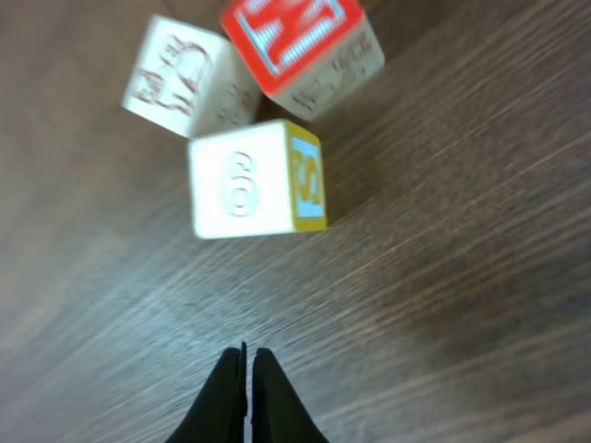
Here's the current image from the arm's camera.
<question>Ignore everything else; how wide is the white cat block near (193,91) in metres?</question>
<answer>Around 0.041 meters.</answer>
